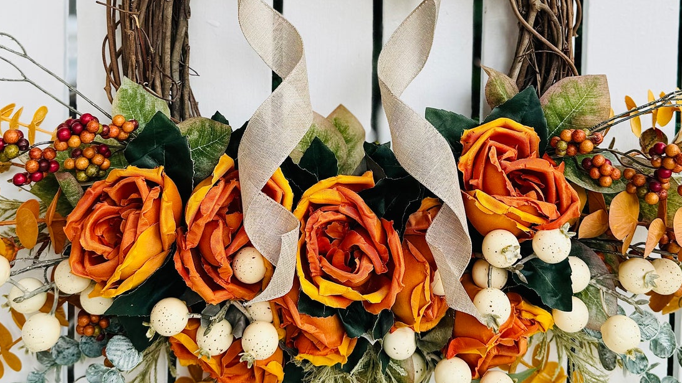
Input: I'm curious how wide the orange rose near x=219, y=234 is. Use millimeters. Roughly is fine.
Output: Approximately 76 millimetres.
Input: Would the green leaf near x=163, y=151 make it through a 26 millimetres-wide passage? Reply YES or NO.
Output: NO
Input: Edge to edge, how wide is the red berry cluster near x=88, y=144 in millimeters? Roughly is fine.
Output: Maybe 65 millimetres.
